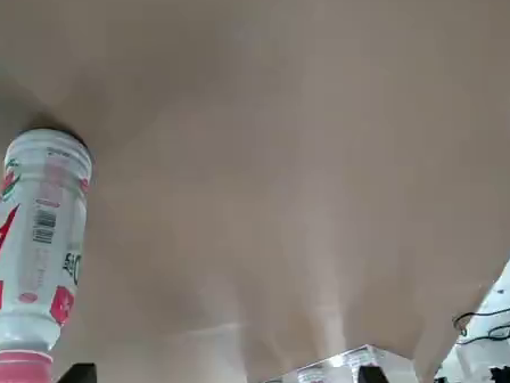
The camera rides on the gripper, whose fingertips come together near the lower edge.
Query: What lateral offset do the fingertips have to make up to be aligned with the bottle at x=34, y=254? Use cm.
Result: left 14.0 centimetres
Query: What vertical offset, in the gripper frame, lies between the bottle at x=34, y=254 and the gripper's approach axis? Use cm.
Result: up 1.5 centimetres
Query: What distance along the pointing axis separates the jaws from the bottle at x=34, y=254? Use cm.
Result: around 13.8 centimetres
